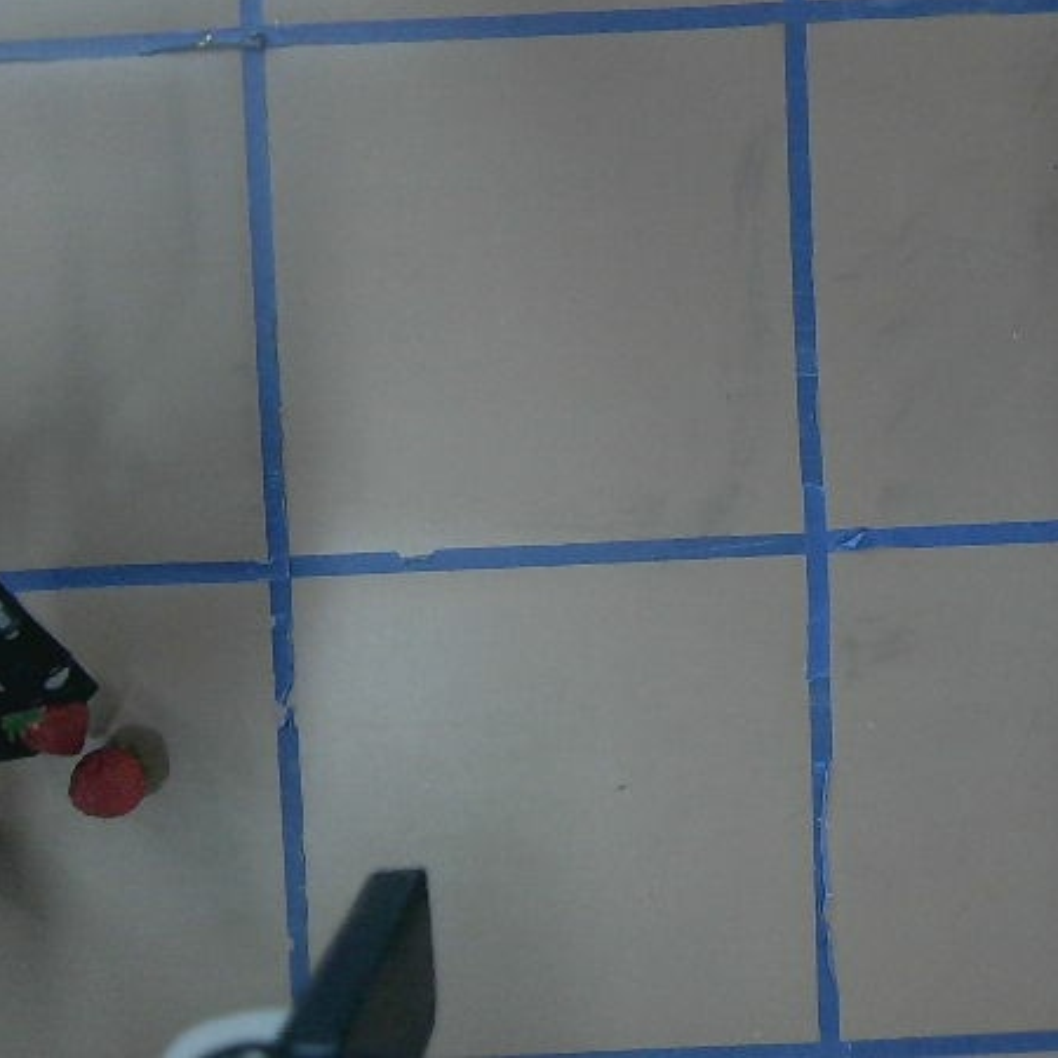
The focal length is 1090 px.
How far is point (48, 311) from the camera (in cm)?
48.8
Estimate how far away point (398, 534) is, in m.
0.493
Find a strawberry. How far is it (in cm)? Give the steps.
Location: (109, 786)
Edges: (96, 750), (117, 814)
Size in the image = sqrt((117 - 96)**2 + (814 - 750)**2) = 67 px
Physical size ~ 3.0 cm
Distance from the camera = focal length * physical size / size in the image = 1090 * 3.0 / 67 = 48.8 cm
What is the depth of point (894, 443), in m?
0.493
